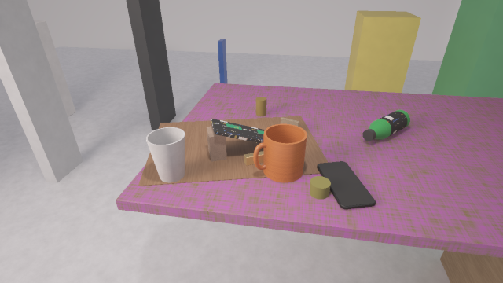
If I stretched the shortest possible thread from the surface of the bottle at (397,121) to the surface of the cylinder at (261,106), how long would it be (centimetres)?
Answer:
29.7cm
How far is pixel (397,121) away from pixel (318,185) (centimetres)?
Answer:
35.5cm
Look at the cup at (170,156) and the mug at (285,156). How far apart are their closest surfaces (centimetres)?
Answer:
14.5cm
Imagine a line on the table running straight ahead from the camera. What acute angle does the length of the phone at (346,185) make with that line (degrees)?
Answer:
9 degrees
